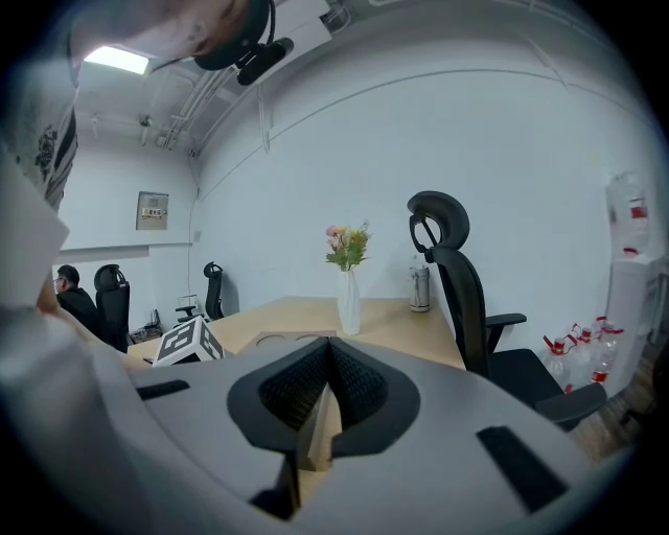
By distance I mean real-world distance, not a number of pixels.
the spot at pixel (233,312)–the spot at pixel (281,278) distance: 0.966 metres
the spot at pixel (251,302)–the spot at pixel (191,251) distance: 1.562 metres
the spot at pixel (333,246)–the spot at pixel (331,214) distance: 0.529 metres
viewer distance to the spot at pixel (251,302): 1.423 metres
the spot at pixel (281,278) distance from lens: 1.195 metres
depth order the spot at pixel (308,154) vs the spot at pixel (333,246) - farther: The spot at pixel (308,154)
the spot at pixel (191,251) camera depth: 1.953 metres
